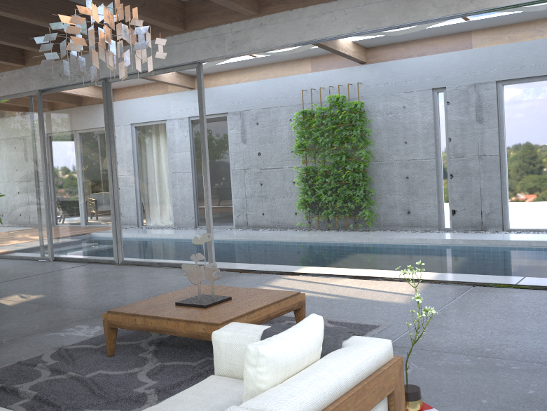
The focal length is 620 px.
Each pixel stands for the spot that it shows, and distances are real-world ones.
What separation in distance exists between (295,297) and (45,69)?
6.81 metres

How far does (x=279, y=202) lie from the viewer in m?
12.7

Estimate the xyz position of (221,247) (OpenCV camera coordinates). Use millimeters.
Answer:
(-912, 734, 11040)

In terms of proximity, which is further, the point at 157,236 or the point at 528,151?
the point at 528,151

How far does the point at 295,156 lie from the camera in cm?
1203

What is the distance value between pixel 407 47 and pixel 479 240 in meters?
3.74

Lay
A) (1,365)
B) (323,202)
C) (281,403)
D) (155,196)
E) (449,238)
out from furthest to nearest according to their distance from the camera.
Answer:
(323,202)
(449,238)
(155,196)
(1,365)
(281,403)

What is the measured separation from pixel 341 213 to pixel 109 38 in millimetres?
8297

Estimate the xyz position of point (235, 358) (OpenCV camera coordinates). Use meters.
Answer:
(-0.19, 0.77, 3.17)

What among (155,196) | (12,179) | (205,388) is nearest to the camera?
(205,388)

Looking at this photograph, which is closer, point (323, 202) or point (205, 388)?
point (205, 388)

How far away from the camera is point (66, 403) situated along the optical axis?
3.77 m

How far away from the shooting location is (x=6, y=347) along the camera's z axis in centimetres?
514

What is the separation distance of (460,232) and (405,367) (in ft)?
25.5

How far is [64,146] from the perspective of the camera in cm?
987

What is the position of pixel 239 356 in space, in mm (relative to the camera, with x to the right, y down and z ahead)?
(-167, 757, 3148)

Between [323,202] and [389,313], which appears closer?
[389,313]

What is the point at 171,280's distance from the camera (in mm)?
7726

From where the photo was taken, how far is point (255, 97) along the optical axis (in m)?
12.7

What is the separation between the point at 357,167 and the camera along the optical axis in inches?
453

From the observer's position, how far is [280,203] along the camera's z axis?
1264cm

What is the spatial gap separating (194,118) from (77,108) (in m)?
2.38

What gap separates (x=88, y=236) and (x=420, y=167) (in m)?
5.68
